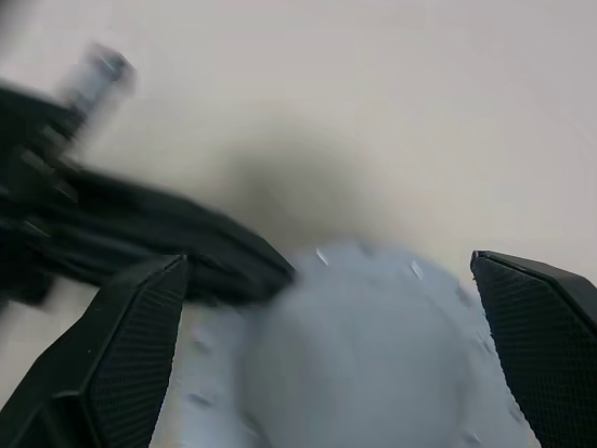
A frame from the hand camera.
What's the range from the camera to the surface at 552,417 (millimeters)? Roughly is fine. around 74 mm
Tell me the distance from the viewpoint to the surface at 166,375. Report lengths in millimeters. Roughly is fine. around 84 mm
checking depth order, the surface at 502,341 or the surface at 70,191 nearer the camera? the surface at 502,341
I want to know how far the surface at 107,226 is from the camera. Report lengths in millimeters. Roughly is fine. around 116 mm
